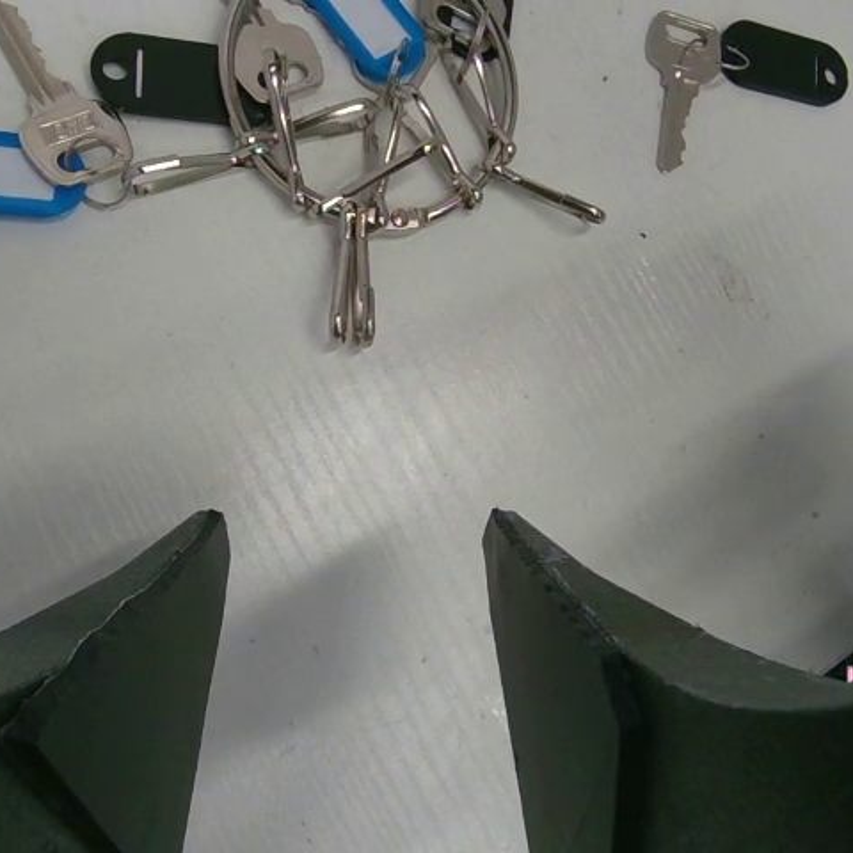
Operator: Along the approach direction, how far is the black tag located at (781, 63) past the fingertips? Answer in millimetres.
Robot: about 168 millimetres
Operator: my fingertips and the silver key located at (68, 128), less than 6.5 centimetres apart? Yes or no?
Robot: no
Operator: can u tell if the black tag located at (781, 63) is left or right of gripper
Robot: right
